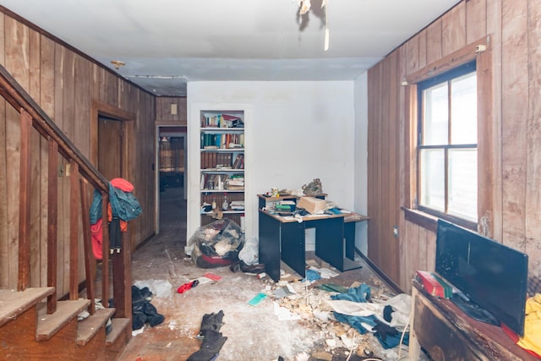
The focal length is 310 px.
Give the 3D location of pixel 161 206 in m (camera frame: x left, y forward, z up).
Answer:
(3.11, 8.84, -0.75)

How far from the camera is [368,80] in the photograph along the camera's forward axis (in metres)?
3.84

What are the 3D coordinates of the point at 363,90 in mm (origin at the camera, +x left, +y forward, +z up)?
(-1210, 4000, 1161)

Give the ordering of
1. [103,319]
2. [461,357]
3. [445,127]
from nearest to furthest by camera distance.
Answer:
[461,357] → [103,319] → [445,127]

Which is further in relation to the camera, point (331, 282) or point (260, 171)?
point (260, 171)

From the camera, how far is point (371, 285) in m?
3.26

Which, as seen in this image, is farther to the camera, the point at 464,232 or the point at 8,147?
the point at 8,147

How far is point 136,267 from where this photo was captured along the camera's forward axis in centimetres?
382

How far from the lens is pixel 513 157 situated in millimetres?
1705

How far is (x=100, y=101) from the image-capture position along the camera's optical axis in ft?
11.5

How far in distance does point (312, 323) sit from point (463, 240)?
1.35 metres

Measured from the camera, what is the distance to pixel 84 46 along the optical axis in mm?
2947

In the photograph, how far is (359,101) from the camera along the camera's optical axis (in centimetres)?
417

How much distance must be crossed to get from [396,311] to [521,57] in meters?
1.98

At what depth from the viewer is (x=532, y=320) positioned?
1.33 metres

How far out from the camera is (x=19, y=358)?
140 centimetres

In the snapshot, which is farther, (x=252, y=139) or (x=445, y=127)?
(x=252, y=139)

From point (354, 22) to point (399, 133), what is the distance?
1.13m

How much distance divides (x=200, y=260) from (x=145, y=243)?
4.81 ft

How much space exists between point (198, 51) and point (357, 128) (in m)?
2.34

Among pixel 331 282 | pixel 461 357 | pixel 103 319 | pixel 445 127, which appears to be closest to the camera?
pixel 461 357

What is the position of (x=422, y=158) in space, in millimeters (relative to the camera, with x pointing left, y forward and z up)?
(-1355, 2758, 196)

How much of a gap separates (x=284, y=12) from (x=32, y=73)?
6.85ft
